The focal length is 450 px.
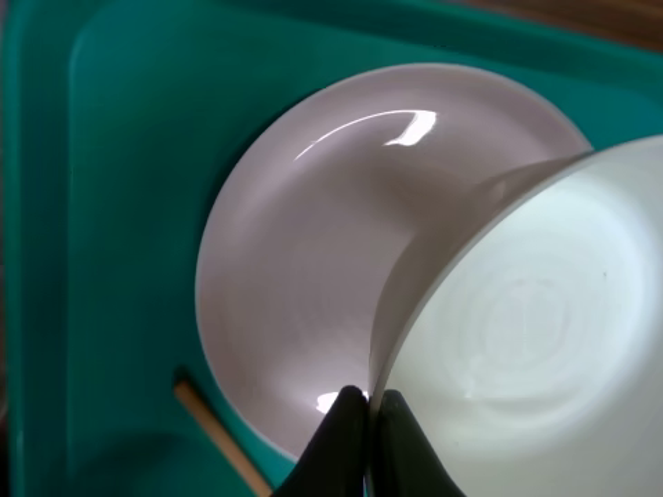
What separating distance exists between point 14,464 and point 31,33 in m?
0.17

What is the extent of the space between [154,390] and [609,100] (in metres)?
0.25

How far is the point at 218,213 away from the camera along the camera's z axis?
17.1 cm

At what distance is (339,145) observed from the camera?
0.603 ft

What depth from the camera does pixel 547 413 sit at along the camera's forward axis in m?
0.13

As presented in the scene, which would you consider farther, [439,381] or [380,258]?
[380,258]

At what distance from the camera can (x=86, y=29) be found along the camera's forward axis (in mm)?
170

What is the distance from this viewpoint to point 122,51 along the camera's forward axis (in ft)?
0.57

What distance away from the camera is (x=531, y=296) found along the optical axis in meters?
0.12

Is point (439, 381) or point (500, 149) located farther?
point (500, 149)

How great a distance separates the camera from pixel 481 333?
0.415 ft

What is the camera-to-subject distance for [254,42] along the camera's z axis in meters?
0.18

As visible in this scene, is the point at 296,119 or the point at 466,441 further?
the point at 296,119

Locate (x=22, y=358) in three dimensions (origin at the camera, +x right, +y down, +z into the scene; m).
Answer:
(-0.120, 0.043, 0.185)

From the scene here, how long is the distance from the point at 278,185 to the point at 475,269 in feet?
0.31

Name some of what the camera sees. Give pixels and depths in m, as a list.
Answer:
- white bowl (591, 304): 0.127 m
- teal tray (109, 166): 0.184 m
- round white plate (294, 262): 0.195 m

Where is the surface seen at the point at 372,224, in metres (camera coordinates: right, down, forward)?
(0.018, -0.010, 0.195)

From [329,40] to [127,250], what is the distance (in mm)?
119
